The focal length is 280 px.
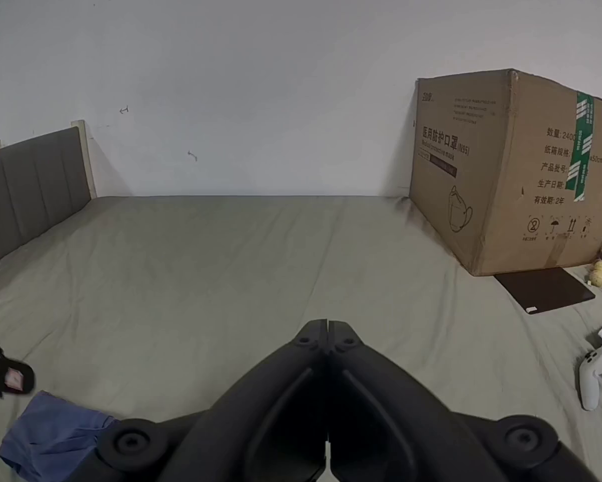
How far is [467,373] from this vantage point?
38.0 centimetres

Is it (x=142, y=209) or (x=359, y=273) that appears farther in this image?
(x=142, y=209)

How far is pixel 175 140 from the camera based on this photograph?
3.546 ft

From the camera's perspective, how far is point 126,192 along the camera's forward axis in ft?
3.932

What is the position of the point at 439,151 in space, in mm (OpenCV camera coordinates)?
(444, -280, 805)

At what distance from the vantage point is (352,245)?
77.1 centimetres

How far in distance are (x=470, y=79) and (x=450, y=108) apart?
143 mm

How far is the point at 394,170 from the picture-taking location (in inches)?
43.94

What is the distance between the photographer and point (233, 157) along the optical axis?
1.113 m

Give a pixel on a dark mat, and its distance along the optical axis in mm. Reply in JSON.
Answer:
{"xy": [543, 287], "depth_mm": 537}

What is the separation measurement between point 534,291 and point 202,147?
123.8cm

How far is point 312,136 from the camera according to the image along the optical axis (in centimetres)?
106.3

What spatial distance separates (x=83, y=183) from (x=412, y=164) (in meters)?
1.508

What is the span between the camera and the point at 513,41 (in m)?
0.784

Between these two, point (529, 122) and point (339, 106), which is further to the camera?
point (339, 106)

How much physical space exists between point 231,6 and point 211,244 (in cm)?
89.2

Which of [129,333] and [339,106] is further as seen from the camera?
[339,106]

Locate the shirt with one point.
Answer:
[53, 434]

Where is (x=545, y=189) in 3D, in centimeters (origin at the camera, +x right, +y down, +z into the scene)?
(57.7, -10.3, 49.8)
